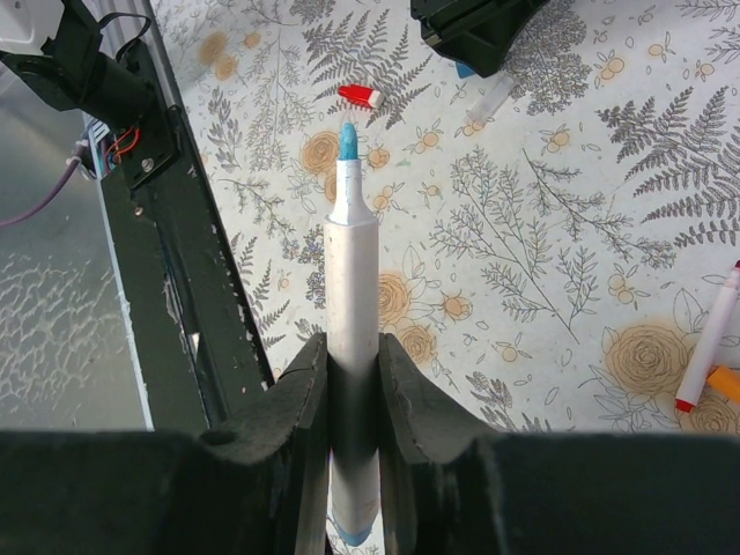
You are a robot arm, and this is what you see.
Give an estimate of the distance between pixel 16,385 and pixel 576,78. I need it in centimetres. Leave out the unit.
61.2

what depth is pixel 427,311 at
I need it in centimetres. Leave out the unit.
35.0

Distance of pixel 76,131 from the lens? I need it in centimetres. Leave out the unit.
60.9

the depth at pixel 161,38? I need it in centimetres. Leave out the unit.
58.2

